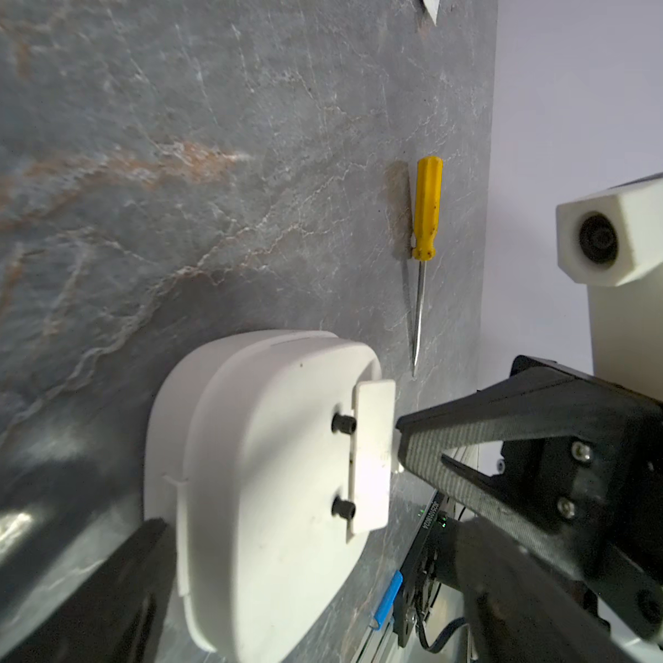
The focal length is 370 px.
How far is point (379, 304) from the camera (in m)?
0.245
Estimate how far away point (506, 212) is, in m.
0.540
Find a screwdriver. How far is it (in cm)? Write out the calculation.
Location: (429, 167)
Edges: (416, 368), (430, 156)
Size in the image = √((430 − 416)² + (368 − 156)²) = 212 px
True size ≈ 15.4 cm
Distance = focal length × true size ÷ size in the image = 370 × 15.4 ÷ 212 = 26.9 cm
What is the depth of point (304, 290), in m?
0.172
